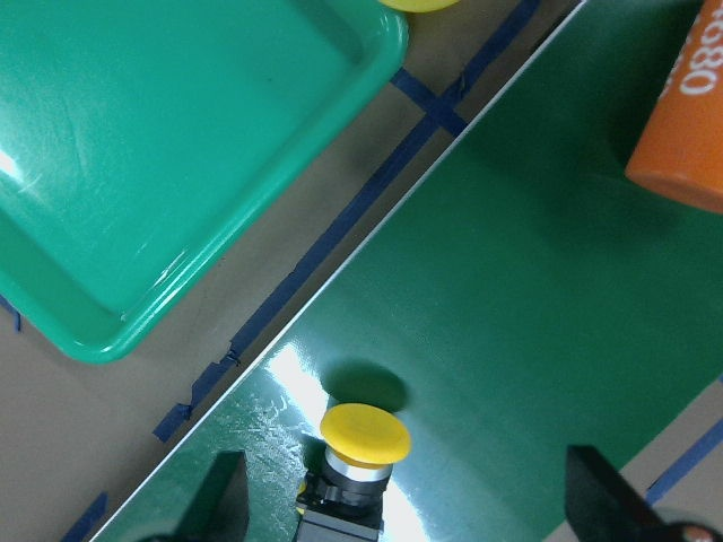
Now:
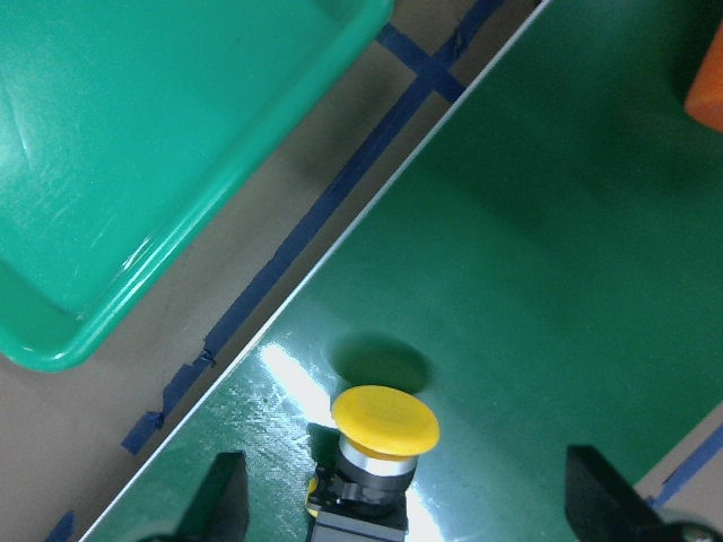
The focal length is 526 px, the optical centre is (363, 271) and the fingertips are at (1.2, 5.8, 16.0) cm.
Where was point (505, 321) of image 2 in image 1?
[475, 350]
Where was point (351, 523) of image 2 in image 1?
[333, 521]
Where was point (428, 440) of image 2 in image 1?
[399, 451]
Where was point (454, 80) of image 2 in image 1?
[458, 118]
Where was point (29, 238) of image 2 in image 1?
[83, 246]
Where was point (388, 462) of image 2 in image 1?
[365, 469]
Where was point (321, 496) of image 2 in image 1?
[308, 497]
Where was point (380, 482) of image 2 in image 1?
[357, 487]
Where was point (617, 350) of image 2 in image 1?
[573, 378]
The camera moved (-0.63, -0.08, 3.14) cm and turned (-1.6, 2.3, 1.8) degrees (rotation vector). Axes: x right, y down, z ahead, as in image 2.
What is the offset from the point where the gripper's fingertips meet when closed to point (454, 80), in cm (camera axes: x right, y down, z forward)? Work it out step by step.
Same point in image 1: (458, 118)
Lens distortion: small
Corrected for the turn = (458, 118) rotated by (1.6, -2.3, -1.8) degrees = (432, 100)
Shift in x = 432 - 454 = -22 px
Pixels from centre = 432 - 363 = 69 px
Depth = (focal length × move right - pixels from centre × move ahead) / shift = (526 × (-0.63) - 69 × 3.14) / (-22) = (-331.38 - 216.66) / (-22) = -548.04 / (-22) = 24.9 cm
Right of the camera = (x - centre x) × depth / focal length = (454 - 363) × 24.9 / 526 = 4.3 cm
Down from the camera = (y - centre y) × depth / focal length = (80 - 271) × 24.9 / 526 = -9.0 cm
Offset = (right, down, depth) - fingertips = (4.3, -9.0, 24.9) - (1.2, 5.8, 16.0) = (3.1, -14.8, 8.9) cm
If I closed now, would that point be between the fingertips? no
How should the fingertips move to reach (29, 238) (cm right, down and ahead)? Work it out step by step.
Same point in image 1: (83, 246)
Lens distortion: small
Corrected for the turn = (83, 246) rotated by (1.6, -2.3, -1.8) degrees = (54, 240)
Shift in x = 54 - 29 = 25 px
Pixels from centre = 54 - 363 = -309 px
Depth = (focal length × move right - pixels from centre × move ahead) / shift = (526 × (-0.63) - (-309) × 3.14) / 25 = (-331.38 - (-970.26)) / 25 = 638.88 / 25 = 25.6 cm
Right of the camera = (x - centre x) × depth / focal length = (29 - 363) × 25.6 / 526 = -16.3 cm
Down from the camera = (y - centre y) × depth / focal length = (238 - 271) × 25.6 / 526 = -1.6 cm
Offset = (right, down, depth) - fingertips = (-16.3, -1.6, 25.6) - (1.2, 5.8, 16.0) = (-17.5, -7.4, 9.6) cm
If I closed now, would that point be between the fingertips? no
